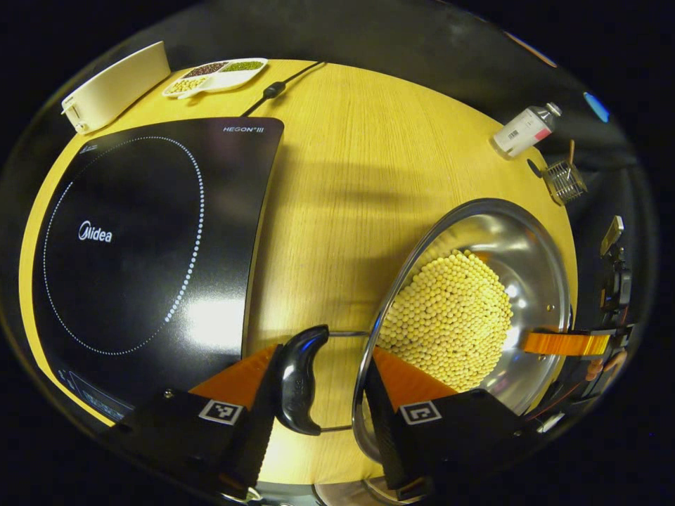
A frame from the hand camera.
In this image, the depth of the pot @ (470, 316) is roughly eighteen centimetres.
The distance from the camera to the induction cooktop @ (147, 239) is eleven centimetres.
Relative to the camera, the table @ (351, 197) sits at a depth of twenty centimetres.
Point (384, 154) sits deeper in the scene than the glossy black plastic handle @ (297, 379), by twelve centimetres.
The z-distance from the camera to point (388, 230) is twenty centimetres.
Point (202, 236) lies at roughly thirteen centimetres from the camera.
Ranking point (403, 398) and point (239, 341) by depth, the farther comes out as point (239, 341).
Point (458, 370) sits seventeen centimetres from the camera.
